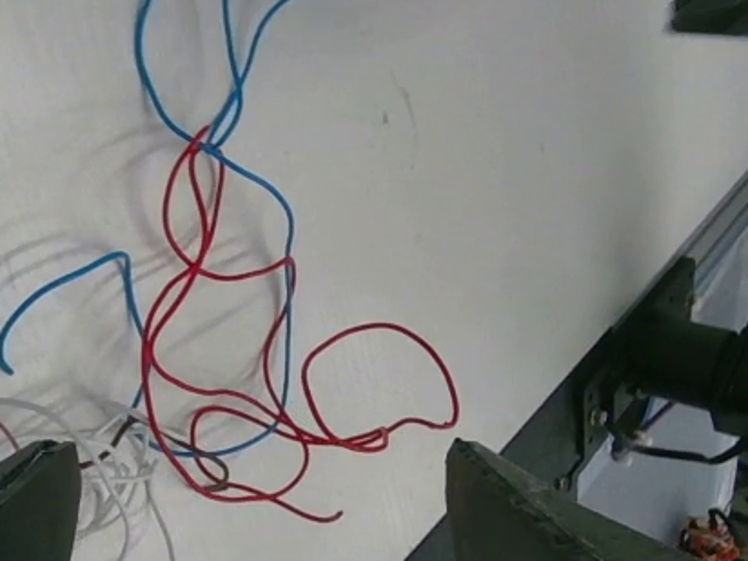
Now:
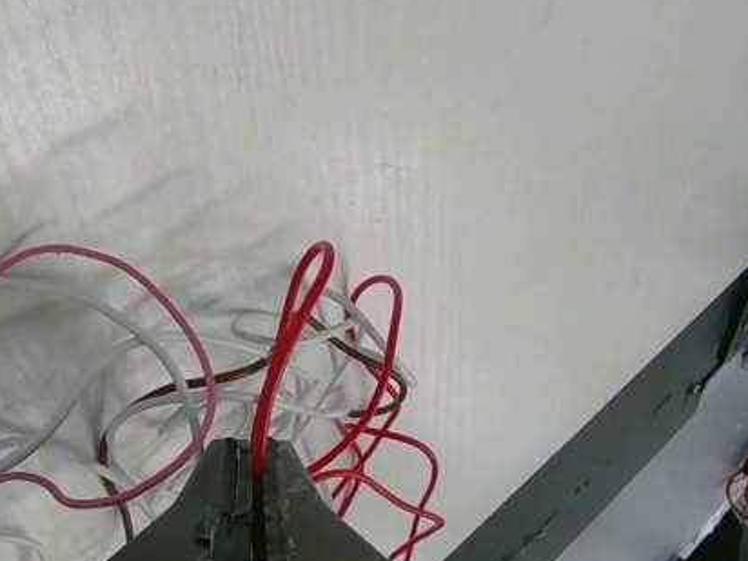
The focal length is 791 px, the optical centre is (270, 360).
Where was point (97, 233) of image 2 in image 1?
out of view
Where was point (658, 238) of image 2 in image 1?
[457, 350]
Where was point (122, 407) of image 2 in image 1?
out of view
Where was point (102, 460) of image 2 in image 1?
out of view
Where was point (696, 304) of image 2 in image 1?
[527, 402]
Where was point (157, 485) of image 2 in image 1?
out of view
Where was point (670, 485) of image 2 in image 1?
out of view
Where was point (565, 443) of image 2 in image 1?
[429, 531]
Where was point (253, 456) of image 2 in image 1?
on the gripper
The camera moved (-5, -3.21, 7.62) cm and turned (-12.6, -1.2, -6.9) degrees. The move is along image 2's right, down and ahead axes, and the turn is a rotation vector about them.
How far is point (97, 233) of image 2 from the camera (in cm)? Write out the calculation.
Same point in image 1: out of view, so can't triangulate
Estimated depth ≈ 14.3 cm
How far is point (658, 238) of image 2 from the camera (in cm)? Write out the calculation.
Same point in image 1: (457, 350)
Lens distortion: small
With the camera's turn undone = (457, 350) rotated by (12.6, 1.2, 6.9) degrees = (490, 197)
Disparity in x = 490 - 658 = -168 px
Pixels from centre = 490 - 270 = 220 px
Depth = (focal length · move right - pixels from centre · move ahead) / disparity = (791 · (-5) - 220 · 7.62) / (-168) = (-3955 - 1676.4) / (-168) = -5631.4 / (-168) = 33.5 cm
